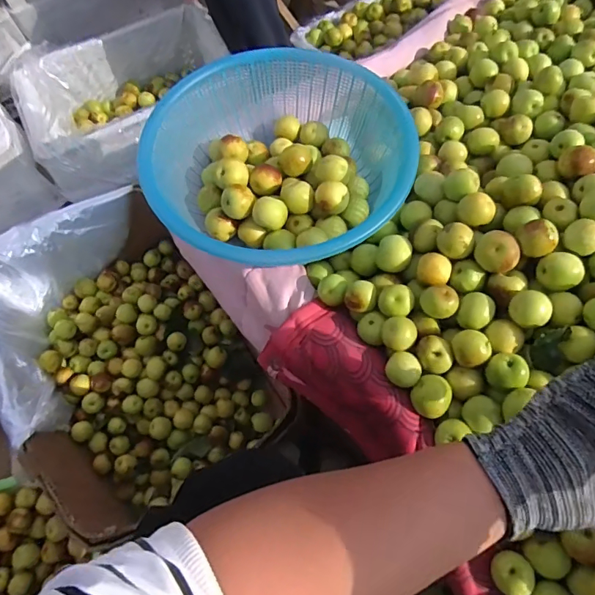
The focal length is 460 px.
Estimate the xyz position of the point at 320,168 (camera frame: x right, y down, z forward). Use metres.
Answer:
(0.025, -0.143, 0.503)

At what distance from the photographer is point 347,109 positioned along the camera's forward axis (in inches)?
21.55

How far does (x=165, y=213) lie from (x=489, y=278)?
31.3 centimetres

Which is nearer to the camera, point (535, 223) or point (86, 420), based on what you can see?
point (535, 223)

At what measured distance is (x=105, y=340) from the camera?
2.686 ft

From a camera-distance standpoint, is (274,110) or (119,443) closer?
(274,110)

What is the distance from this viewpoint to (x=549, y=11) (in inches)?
26.06

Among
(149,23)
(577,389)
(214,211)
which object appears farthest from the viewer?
(149,23)

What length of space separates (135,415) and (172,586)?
60.0 centimetres

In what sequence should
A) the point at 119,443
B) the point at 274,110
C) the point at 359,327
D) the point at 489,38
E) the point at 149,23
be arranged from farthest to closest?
the point at 149,23 > the point at 119,443 > the point at 489,38 > the point at 274,110 > the point at 359,327

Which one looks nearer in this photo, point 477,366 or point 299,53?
point 477,366

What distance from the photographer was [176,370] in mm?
789

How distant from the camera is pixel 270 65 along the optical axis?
53.9 cm

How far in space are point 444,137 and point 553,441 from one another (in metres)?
0.40

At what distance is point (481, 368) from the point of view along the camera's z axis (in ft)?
1.34

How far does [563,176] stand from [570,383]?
0.950 feet

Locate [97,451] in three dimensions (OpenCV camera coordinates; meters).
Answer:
(-0.324, 0.249, 0.741)

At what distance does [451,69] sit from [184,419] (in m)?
0.67

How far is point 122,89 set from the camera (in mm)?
1052

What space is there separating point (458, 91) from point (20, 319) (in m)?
0.79

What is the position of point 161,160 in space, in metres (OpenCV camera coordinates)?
(-0.145, -0.146, 0.486)

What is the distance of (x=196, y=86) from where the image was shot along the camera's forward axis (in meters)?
0.51

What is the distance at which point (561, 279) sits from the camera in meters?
0.41
